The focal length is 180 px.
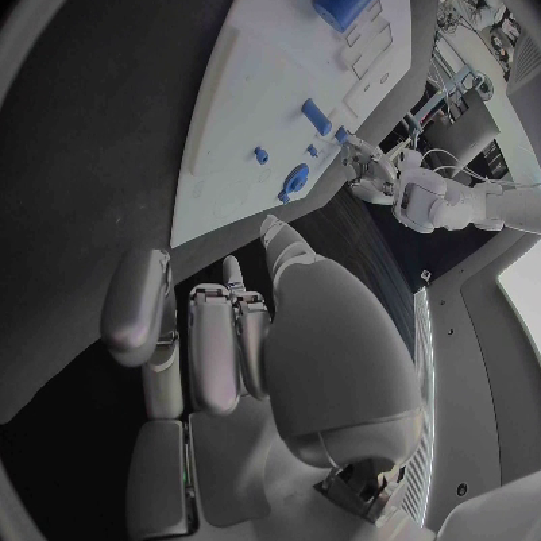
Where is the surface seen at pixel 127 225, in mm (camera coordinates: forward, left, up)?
(154, 148, 38)

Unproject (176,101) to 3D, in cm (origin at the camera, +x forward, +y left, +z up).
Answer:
(10.8, 7.3, 10.4)

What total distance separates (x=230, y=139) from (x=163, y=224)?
114 millimetres

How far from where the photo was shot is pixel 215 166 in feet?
0.540

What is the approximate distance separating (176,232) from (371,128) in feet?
1.775

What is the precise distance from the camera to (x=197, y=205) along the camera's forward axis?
0.211m

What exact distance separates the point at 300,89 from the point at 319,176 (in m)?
0.312

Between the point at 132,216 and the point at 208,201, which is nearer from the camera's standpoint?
the point at 132,216

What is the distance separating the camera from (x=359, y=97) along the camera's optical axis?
0.761 ft

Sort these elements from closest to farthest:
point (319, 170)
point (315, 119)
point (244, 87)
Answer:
point (244, 87) → point (315, 119) → point (319, 170)

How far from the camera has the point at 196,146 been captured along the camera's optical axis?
0.135m

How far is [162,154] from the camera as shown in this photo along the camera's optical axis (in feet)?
0.439

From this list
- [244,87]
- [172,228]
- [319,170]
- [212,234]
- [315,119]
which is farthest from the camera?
[319,170]

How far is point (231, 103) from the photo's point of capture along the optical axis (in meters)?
0.120

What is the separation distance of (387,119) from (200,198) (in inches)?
23.45

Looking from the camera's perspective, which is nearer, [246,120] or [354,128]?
[246,120]

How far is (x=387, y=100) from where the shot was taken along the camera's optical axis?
12.72 inches

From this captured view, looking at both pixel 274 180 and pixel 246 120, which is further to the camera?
pixel 274 180

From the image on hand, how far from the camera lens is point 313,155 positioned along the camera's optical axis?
0.966ft

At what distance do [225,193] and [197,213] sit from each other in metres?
0.044

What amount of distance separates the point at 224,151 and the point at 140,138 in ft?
0.251

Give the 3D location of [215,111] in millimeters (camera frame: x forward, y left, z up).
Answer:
(117, 43, 97)

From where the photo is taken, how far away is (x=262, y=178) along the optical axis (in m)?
0.272
